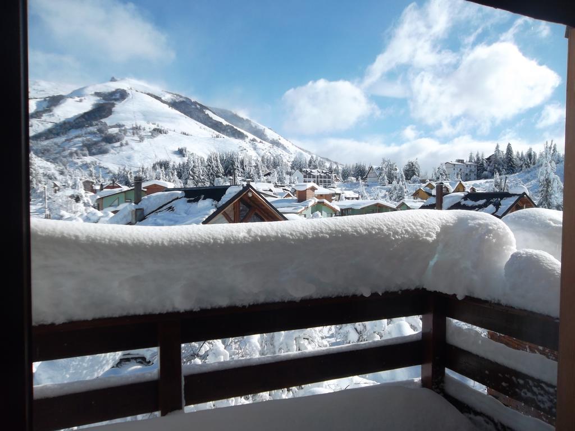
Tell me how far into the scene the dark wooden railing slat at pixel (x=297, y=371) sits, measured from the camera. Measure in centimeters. 198
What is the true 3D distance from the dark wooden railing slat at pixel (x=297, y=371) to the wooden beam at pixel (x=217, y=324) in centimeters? 52
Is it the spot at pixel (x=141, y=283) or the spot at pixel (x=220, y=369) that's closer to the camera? spot at pixel (x=141, y=283)
